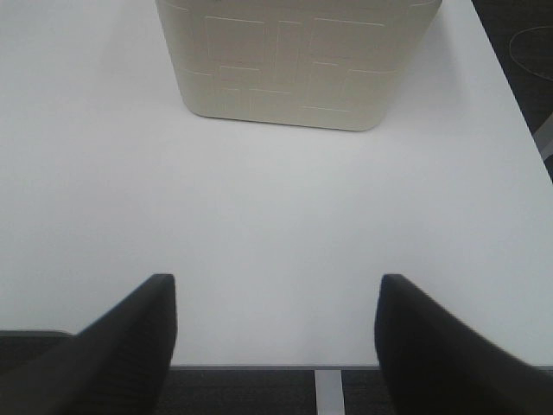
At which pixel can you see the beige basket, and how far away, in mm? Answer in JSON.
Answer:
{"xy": [298, 60], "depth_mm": 372}

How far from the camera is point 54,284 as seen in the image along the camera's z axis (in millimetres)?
357

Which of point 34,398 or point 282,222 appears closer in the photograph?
point 34,398

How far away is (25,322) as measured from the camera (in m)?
0.34

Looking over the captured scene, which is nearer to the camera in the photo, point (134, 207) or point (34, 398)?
point (34, 398)

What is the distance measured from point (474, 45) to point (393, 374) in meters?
0.55

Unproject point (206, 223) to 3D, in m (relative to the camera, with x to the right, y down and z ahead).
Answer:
(-0.064, 0.028, 0.394)

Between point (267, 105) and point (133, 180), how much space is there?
149mm

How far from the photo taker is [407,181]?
0.43 meters

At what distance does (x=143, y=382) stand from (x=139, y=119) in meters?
0.40

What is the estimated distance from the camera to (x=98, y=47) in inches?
20.13

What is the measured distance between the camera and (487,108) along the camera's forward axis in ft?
1.61

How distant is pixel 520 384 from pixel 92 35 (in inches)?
22.26

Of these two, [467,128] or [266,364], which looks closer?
[266,364]

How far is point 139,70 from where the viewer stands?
495 millimetres

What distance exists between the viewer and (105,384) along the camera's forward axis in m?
0.07

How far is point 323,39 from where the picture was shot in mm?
350

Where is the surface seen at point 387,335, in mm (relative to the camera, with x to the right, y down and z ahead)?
(28, 36, 111)
